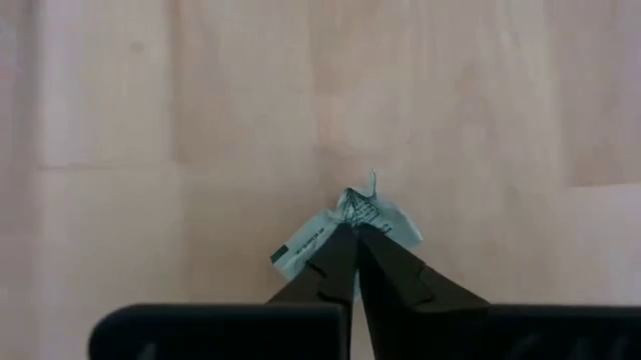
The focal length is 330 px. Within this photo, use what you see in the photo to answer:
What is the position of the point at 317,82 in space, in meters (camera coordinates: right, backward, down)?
(-0.002, -0.120, -0.037)

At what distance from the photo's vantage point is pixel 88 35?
0.371 feet

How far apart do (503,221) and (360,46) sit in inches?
3.38

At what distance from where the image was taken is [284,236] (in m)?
0.11

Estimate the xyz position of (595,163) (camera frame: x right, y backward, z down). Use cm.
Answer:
(10.9, -12.8, -0.8)

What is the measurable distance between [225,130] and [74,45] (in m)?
0.06

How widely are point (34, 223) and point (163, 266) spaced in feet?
0.14

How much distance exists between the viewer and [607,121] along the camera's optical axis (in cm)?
13.0

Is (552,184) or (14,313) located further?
(552,184)

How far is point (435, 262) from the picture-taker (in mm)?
118

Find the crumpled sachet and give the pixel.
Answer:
(318, 236)

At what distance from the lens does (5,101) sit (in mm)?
108

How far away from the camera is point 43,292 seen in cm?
10.4

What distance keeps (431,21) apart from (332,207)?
0.08 metres

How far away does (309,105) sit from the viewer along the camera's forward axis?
0.12m

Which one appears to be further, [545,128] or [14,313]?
[545,128]

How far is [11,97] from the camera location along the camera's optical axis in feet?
0.36
